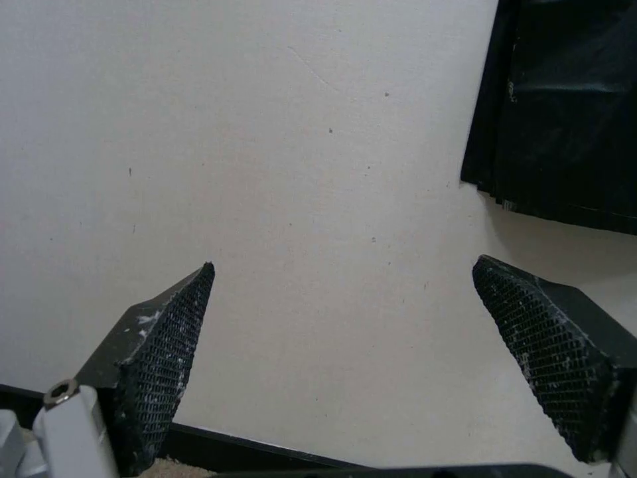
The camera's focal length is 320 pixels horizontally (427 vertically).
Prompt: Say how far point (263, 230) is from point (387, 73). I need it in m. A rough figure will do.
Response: Around 0.21 m

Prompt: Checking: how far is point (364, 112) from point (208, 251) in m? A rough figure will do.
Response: Around 0.25 m

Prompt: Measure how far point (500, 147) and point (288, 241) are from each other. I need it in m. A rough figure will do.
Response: Around 0.27 m

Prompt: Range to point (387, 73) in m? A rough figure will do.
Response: Around 0.38 m

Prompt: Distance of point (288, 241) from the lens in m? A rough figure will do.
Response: Around 0.43 m

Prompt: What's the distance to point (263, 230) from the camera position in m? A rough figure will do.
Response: Around 0.43 m

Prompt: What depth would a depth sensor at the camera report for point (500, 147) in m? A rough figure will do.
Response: Around 0.36 m

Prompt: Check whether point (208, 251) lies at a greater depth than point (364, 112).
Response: Yes

